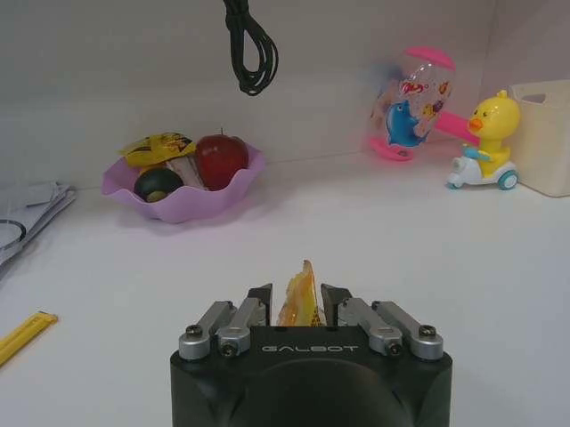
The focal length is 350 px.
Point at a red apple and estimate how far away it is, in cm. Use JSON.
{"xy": [220, 157], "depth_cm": 47.3}
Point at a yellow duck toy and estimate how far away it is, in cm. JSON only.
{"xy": [484, 141], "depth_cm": 44.8}
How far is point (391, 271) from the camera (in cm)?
32.9
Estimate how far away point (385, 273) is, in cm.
32.7
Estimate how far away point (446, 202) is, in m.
0.444
